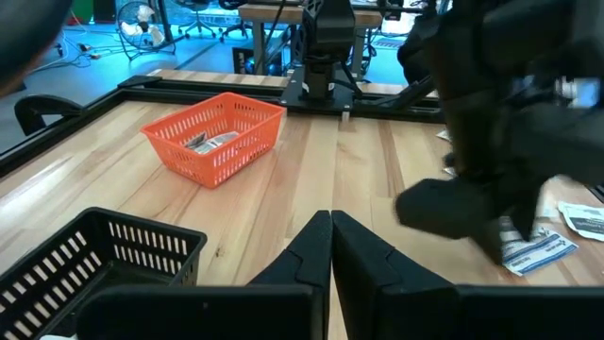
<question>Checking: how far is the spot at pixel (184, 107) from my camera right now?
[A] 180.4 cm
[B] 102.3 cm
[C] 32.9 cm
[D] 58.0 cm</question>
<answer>D</answer>
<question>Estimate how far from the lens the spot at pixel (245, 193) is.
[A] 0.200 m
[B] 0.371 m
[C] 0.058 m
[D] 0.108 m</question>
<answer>B</answer>
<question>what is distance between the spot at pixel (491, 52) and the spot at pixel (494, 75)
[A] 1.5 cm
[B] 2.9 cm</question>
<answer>A</answer>
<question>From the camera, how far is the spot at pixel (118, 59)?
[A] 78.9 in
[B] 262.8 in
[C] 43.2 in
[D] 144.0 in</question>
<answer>D</answer>
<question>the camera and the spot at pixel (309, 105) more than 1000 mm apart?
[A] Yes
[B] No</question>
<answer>B</answer>
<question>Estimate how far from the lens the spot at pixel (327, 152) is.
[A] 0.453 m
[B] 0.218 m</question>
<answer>A</answer>
